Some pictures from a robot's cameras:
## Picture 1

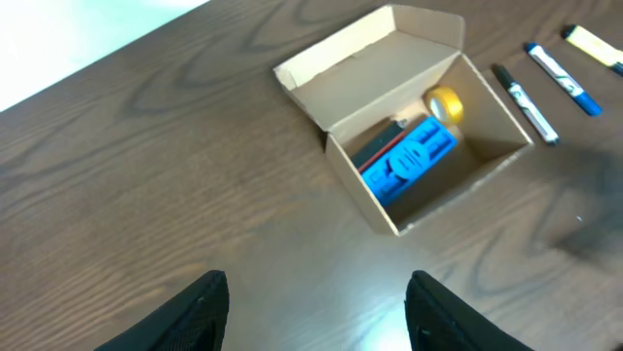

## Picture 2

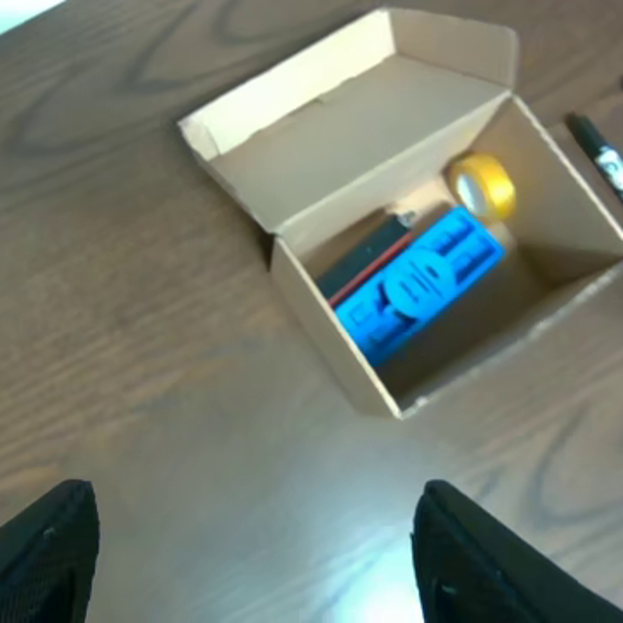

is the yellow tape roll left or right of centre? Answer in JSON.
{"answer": "right"}
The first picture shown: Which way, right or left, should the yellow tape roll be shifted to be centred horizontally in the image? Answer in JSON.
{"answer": "left"}
